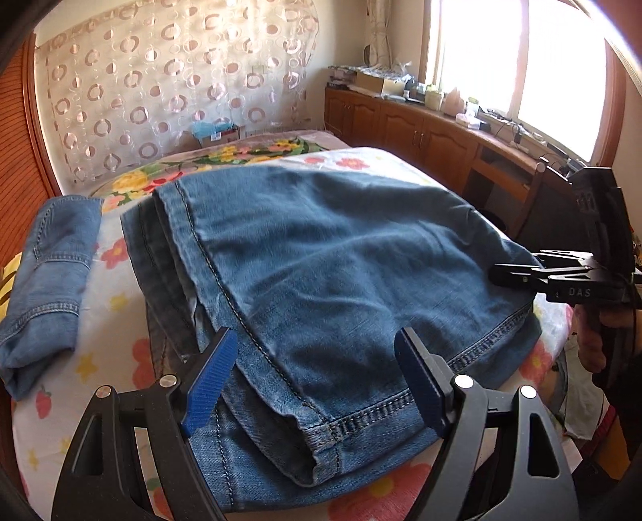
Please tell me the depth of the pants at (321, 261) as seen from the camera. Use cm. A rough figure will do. approx. 15cm
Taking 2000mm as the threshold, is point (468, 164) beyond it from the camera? nope
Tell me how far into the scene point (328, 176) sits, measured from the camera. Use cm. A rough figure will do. approx. 22cm
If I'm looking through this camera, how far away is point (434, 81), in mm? approx. 1297mm
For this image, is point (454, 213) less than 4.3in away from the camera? nope
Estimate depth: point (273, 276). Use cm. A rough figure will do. approx. 14cm
